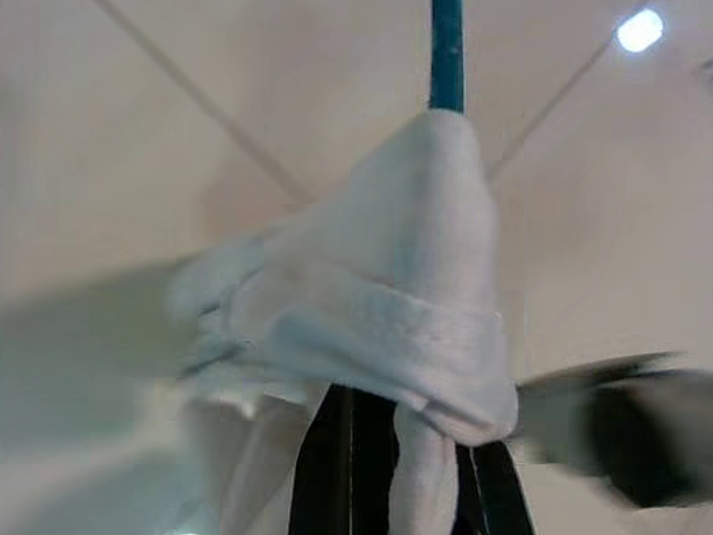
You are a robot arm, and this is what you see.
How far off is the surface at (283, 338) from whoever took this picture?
8.0 centimeters
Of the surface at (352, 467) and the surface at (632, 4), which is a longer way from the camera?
the surface at (632, 4)
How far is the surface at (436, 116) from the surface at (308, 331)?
3.6 centimeters
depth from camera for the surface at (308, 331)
7.7 centimeters
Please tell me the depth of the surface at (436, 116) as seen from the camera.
7.8 centimeters
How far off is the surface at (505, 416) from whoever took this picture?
6.9 centimeters
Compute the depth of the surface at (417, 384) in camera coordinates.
6.5 centimeters
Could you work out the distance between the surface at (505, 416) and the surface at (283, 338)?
3.3 centimeters
